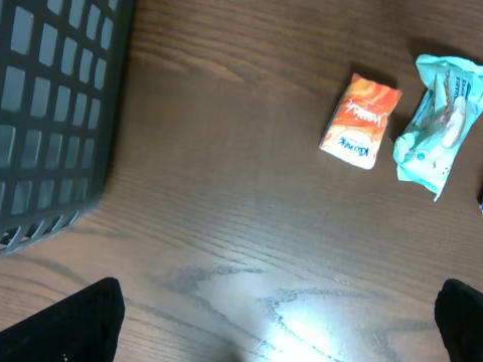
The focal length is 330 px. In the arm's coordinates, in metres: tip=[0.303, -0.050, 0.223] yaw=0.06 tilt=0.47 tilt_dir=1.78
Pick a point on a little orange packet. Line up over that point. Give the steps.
Little orange packet: pixel (352, 139)
Going straight down, the gripper lands at: (293, 217)
Gap right in the picture ≈ 0.051 m
Gap up in the picture ≈ 0.073 m
Picture right, in the arm's axes = (cos(yaw), sin(yaw)) = (cos(0.06), sin(0.06)) = (0.998, 0.060)
Picture up, in the arm's axes = (-sin(yaw), cos(yaw)) = (-0.060, 0.998)
Move = gap right * picture right + gap up * picture up = 0.051 * (0.998, 0.060) + 0.073 * (-0.060, 0.998) = (0.047, 0.076) m
Target = tip + move = (0.303, -0.050) + (0.047, 0.076) = (0.350, 0.026) m
Distance to move = sqrt(0.047^2 + 0.076^2) = 0.089 m
Lined up before the move (within 0.02 m)? 0.089 >= 0.02, so no
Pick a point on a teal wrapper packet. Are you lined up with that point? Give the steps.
Teal wrapper packet: pixel (460, 81)
Going straight down, the gripper lands at: (293, 217)
Gap right in the picture ≈ 0.138 m
Gap up in the picture ≈ 0.121 m
Picture right, in the arm's axes = (cos(yaw), sin(yaw)) = (cos(0.06), sin(0.06)) = (0.998, 0.060)
Picture up, in the arm's axes = (-sin(yaw), cos(yaw)) = (-0.060, 0.998)
Move = gap right * picture right + gap up * picture up = 0.138 * (0.998, 0.060) + 0.121 * (-0.060, 0.998) = (0.130, 0.129) m
Target = tip + move = (0.303, -0.050) + (0.130, 0.129) = (0.433, 0.079) m
Distance to move = sqrt(0.130^2 + 0.129^2) = 0.183 m
Lined up (within 0.02 m)? 0.183 >= 0.02, so no
